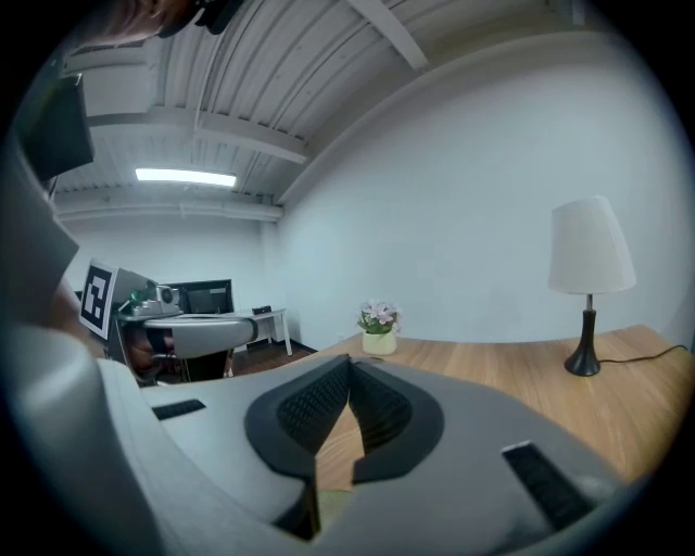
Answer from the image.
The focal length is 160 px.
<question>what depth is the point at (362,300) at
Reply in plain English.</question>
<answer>From the viewpoint of this photo, the point at (362,300) is 1.53 metres away.</answer>
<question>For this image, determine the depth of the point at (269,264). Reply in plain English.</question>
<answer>The point at (269,264) has a depth from the camera of 2.84 metres.</answer>
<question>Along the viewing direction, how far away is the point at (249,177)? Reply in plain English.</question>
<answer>The point at (249,177) has a depth from the camera of 2.24 metres.</answer>
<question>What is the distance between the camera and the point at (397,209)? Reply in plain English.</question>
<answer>The camera sees the point at (397,209) at a depth of 1.18 metres.</answer>
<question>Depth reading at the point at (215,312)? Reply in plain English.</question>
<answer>Along the camera's viewing axis, the point at (215,312) is 2.59 metres out.</answer>
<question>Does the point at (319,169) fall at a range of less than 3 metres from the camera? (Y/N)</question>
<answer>Y.</answer>
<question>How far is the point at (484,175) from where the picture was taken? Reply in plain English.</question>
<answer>The depth of the point at (484,175) is 0.72 metres.</answer>
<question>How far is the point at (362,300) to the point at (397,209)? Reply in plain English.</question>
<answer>The distance of the point at (362,300) from the point at (397,209) is about 0.86 metres.</answer>
